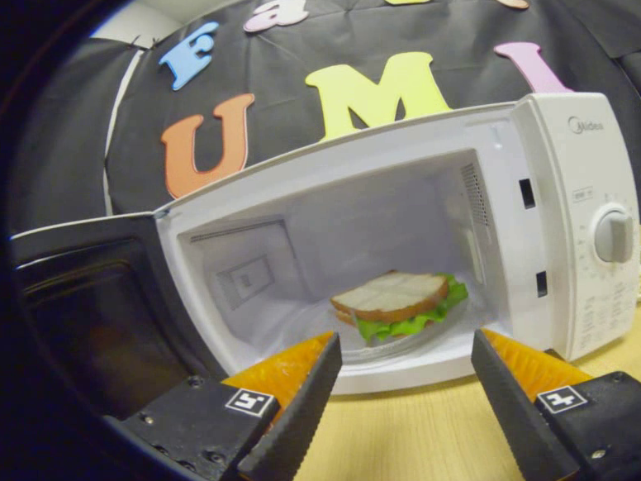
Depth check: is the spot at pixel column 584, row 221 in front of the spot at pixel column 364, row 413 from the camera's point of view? Yes.
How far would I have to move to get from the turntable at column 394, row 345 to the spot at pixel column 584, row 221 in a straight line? 0.203 meters.
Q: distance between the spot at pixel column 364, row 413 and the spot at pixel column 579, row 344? 0.208 meters.
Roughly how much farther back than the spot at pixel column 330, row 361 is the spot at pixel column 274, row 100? 0.505 meters.
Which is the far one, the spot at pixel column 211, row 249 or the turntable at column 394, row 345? The spot at pixel column 211, row 249.
